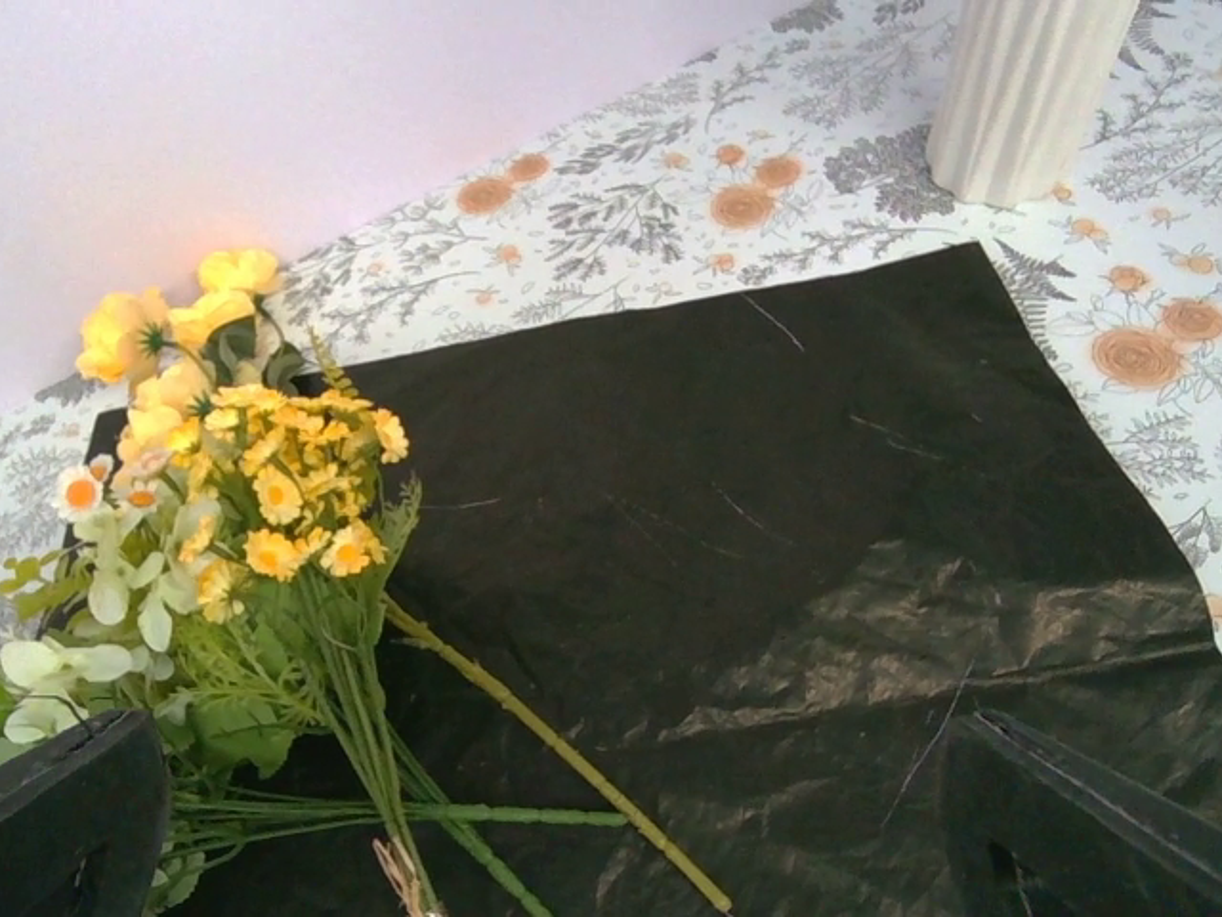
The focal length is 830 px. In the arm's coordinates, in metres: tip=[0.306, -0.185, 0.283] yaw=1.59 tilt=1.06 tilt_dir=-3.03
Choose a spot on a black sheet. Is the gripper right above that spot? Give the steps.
Black sheet: pixel (789, 514)
Where the gripper would land: below the image
Error right in the image ≈ 0.075 m
Error up in the image ≈ 0.186 m
Image right, in the arm's axes = (cos(yaw), sin(yaw)) = (cos(1.59), sin(1.59)) = (-0.019, 1.000)
Image up, in the arm's axes = (-sin(yaw), cos(yaw)) = (-1.000, -0.019)
Move = error right × image right + error up × image up = 0.075 × (-0.019, 1.000) + 0.186 × (-1.000, -0.019) = (-0.187, 0.071) m
Target = tip + move = (0.306, -0.185) + (-0.187, 0.071) = (0.119, -0.114) m
Distance to move = √((-0.187)² + 0.071²) = 0.200 m
Lined up (within 0.02 m)? 0.200 ≥ 0.02, so no
